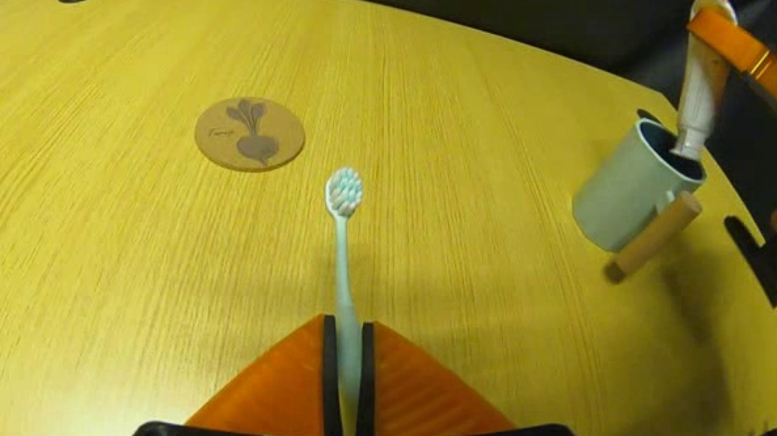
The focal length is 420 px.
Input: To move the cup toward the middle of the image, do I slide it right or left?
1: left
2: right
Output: 1
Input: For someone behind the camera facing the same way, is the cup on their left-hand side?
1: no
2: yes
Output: 1
